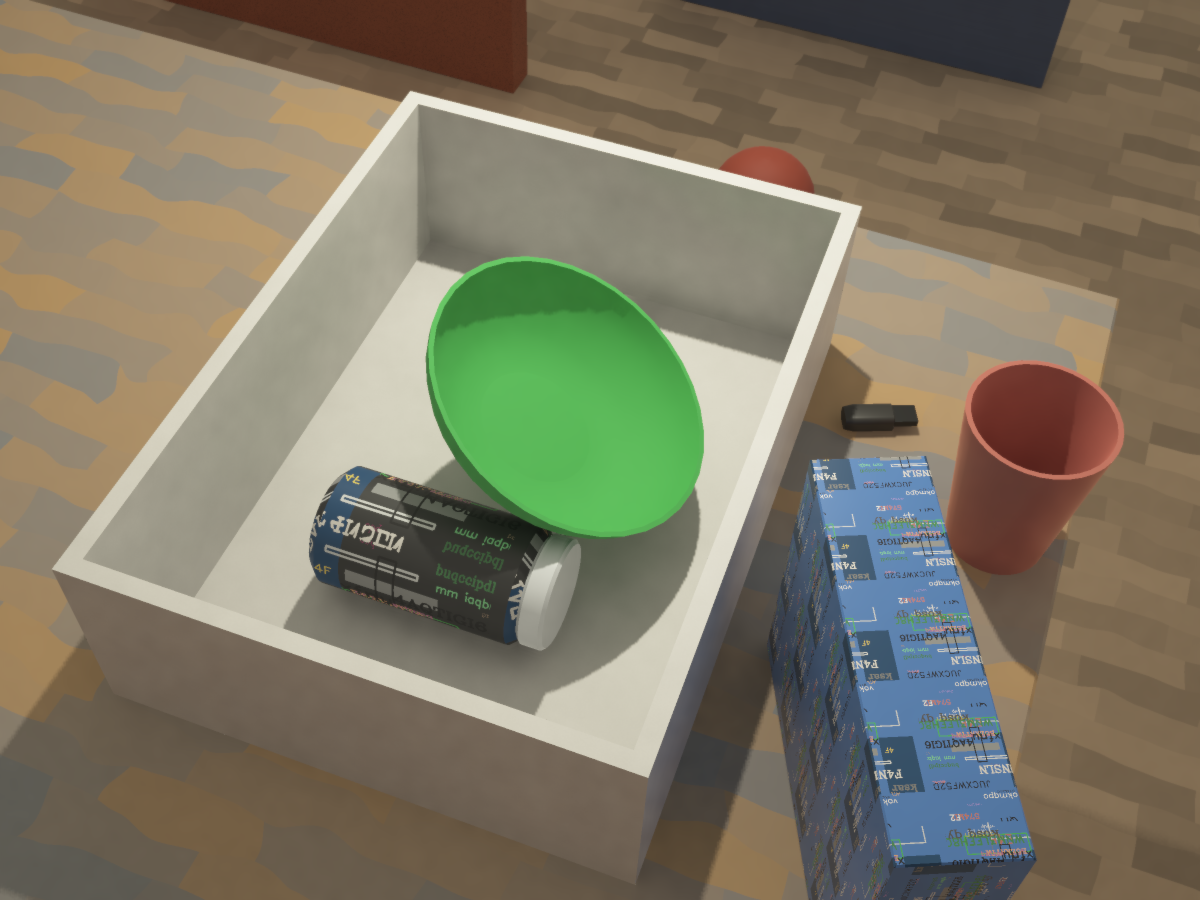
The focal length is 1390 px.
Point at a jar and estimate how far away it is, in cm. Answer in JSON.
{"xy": [444, 558], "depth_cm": 73.3}
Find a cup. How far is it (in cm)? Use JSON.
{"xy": [1034, 436], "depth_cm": 81.1}
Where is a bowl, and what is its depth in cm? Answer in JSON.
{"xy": [563, 399], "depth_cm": 82.4}
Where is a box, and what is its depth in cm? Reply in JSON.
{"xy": [889, 698], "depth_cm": 57.2}
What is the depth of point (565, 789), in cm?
63.8
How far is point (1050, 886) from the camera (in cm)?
148.6
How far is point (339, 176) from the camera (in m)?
1.025
